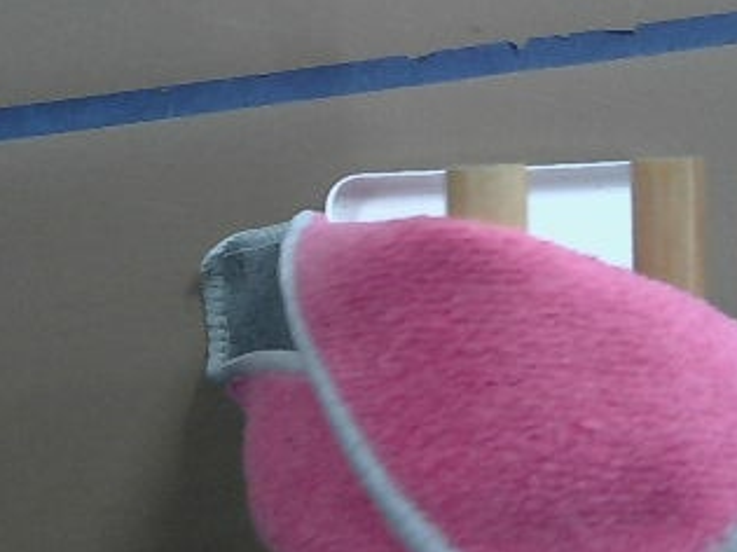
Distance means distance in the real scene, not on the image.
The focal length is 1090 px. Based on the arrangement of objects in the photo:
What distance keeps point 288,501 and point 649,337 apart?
0.251ft

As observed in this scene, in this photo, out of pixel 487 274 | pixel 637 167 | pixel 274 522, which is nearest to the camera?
pixel 487 274

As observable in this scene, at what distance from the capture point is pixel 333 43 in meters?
0.332

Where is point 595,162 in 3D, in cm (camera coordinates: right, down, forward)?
(7.0, -3.5, 33.2)

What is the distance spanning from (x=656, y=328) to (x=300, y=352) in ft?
0.223

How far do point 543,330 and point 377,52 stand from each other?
0.165 m

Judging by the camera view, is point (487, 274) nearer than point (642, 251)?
Yes

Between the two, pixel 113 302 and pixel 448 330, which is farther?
pixel 113 302

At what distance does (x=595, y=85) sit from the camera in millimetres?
331

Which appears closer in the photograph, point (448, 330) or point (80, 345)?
point (448, 330)

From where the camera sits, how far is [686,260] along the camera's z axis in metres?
0.332

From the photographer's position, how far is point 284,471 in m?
0.217

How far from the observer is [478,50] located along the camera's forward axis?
1.087ft

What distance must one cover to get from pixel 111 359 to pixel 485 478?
0.181 meters

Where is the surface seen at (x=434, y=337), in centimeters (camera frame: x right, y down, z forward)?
(1.2, 1.1, 19.4)

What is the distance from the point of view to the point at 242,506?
340 millimetres

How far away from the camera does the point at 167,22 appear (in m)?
0.332

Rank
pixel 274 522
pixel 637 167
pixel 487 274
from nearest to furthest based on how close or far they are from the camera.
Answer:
pixel 487 274
pixel 274 522
pixel 637 167

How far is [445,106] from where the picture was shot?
1.090 feet

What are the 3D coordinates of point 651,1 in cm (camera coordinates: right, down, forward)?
(8.7, -8.5, 33.0)

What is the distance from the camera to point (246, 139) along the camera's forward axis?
0.334m

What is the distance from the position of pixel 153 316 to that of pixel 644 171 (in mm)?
157

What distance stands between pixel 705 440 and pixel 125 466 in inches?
8.09
